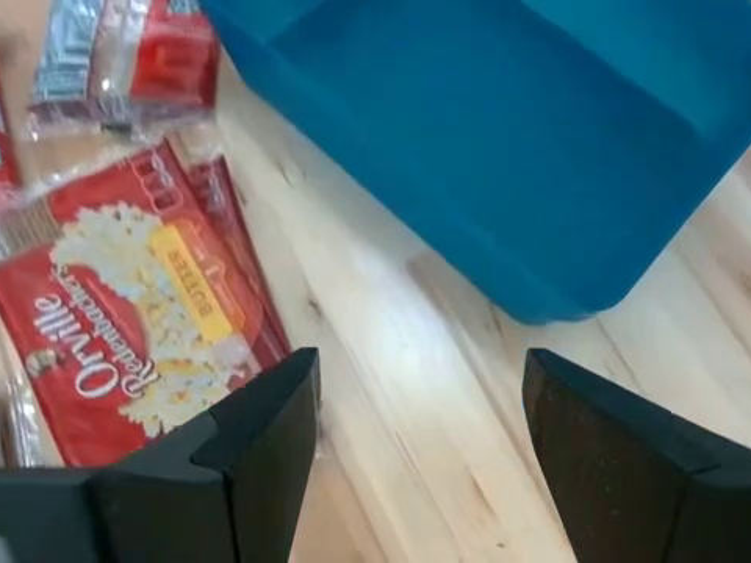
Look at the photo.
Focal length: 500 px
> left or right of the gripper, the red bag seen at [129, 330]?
left
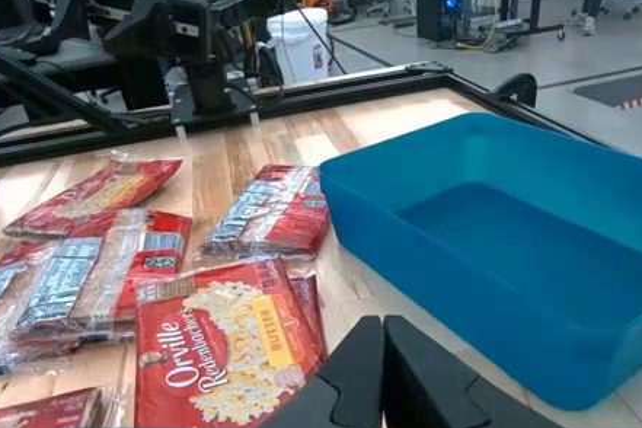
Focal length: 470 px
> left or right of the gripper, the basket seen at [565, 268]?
right
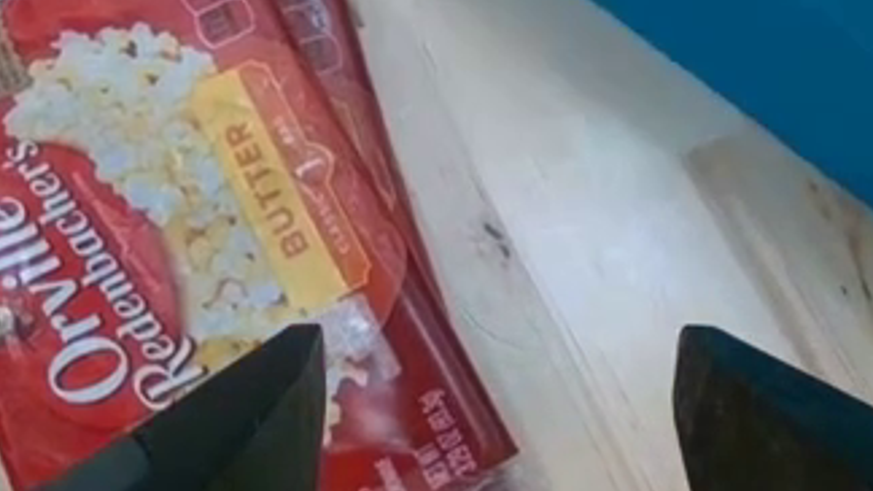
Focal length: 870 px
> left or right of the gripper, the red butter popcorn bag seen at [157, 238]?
left
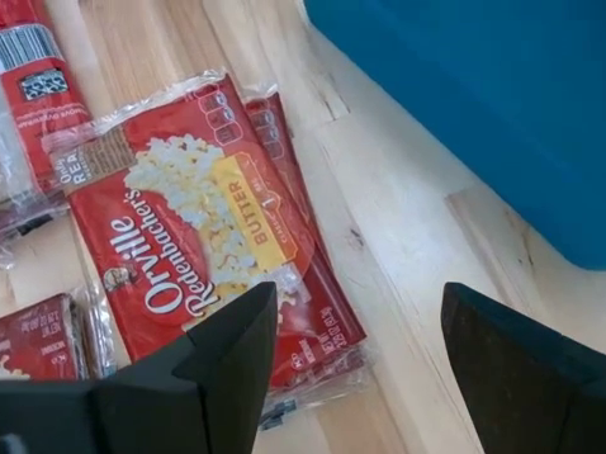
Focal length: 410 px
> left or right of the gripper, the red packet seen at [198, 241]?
left
